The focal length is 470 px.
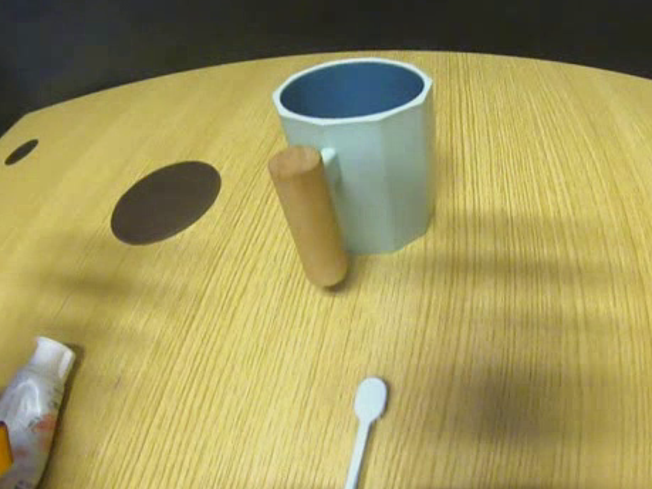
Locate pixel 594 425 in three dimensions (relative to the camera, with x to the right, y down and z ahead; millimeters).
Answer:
(123, 85, 164)

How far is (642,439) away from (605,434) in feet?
0.069

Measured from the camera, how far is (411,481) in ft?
0.537

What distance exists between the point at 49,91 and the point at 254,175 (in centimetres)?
48.7

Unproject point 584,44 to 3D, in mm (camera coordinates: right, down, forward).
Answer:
(256, -251, 369)

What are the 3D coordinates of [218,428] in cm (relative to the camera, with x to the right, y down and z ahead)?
(-5.2, 9.7, 19.5)

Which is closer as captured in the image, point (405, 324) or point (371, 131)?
point (371, 131)

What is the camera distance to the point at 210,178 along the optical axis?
33.4 cm

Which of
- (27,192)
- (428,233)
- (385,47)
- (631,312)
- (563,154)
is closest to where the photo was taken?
(631,312)

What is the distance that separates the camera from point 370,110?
0.261m

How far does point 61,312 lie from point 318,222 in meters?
0.201

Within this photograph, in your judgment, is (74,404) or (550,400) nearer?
(550,400)

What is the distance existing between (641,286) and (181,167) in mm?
337

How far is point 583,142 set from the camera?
0.300 metres

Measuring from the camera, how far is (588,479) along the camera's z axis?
0.482 feet

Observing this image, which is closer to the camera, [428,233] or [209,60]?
[428,233]

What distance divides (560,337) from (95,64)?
624mm

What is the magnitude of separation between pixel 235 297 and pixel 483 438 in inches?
6.11

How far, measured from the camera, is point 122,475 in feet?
0.600

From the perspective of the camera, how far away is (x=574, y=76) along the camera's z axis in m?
0.380

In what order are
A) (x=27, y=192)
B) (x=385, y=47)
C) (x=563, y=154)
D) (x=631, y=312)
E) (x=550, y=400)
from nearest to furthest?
(x=550, y=400) < (x=631, y=312) < (x=563, y=154) < (x=27, y=192) < (x=385, y=47)

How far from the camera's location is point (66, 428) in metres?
0.207

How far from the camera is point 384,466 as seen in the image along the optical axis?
170mm
